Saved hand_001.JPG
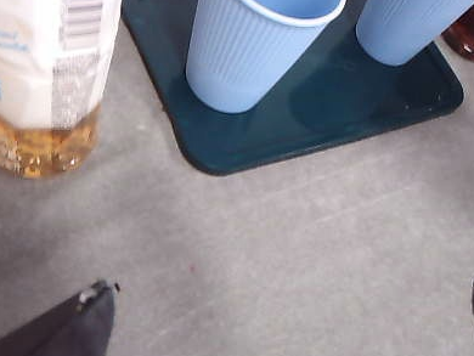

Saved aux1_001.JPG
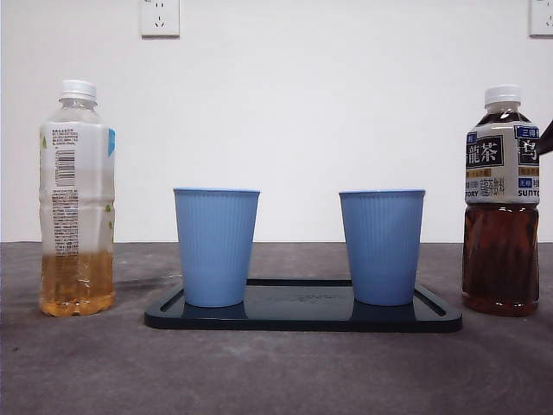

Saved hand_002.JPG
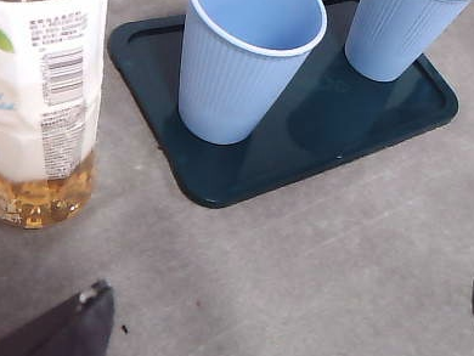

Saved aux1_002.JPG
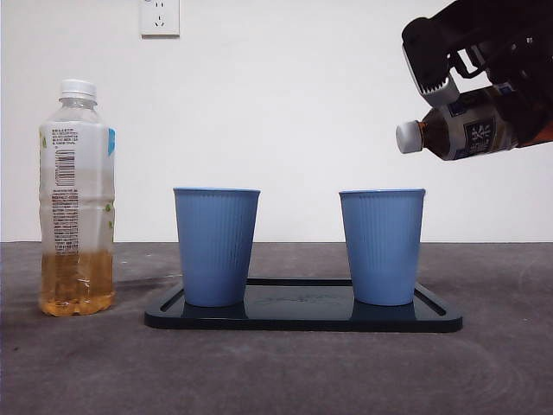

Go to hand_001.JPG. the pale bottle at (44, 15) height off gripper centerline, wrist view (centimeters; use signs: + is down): -5.0
